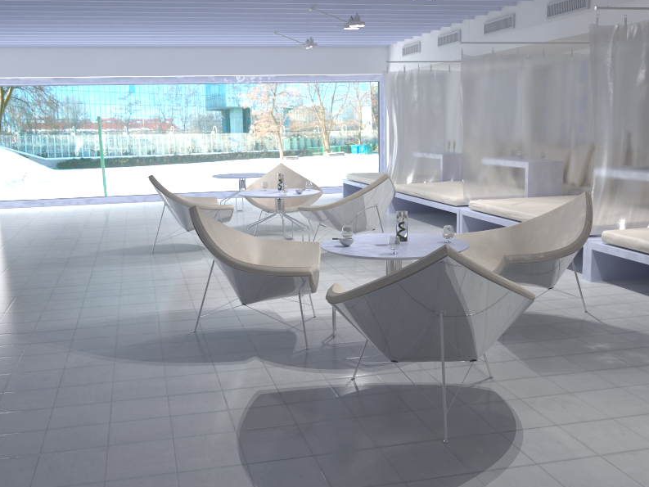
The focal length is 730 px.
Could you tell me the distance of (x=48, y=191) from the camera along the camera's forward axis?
12913mm

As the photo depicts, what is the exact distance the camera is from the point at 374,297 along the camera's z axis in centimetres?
287

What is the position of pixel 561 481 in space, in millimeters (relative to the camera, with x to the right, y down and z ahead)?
(798, 805, 2482)

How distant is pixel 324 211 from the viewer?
21.2 ft

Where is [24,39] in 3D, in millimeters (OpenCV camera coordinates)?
(-4250, -2891, 10157)

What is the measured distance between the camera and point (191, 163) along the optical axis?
531 inches

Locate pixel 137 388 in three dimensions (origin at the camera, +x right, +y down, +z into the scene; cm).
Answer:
(-88, 68, 339)

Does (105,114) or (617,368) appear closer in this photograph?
(617,368)

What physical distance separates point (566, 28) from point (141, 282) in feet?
15.9

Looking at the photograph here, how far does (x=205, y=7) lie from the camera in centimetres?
771

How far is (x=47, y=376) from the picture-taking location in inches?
141

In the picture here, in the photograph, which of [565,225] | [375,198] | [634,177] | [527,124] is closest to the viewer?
[565,225]

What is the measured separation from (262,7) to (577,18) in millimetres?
3234

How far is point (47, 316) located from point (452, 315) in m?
2.98

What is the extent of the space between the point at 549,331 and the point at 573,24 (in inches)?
164

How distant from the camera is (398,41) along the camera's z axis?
37.9ft

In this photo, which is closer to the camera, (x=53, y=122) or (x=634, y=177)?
(x=634, y=177)

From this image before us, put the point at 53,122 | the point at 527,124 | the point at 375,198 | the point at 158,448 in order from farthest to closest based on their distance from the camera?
the point at 53,122 → the point at 527,124 → the point at 375,198 → the point at 158,448

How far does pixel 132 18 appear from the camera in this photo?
8518 millimetres

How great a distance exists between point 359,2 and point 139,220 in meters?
3.99

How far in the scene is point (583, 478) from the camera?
8.21 ft

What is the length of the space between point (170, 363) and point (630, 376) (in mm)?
2259

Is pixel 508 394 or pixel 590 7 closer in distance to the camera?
pixel 508 394
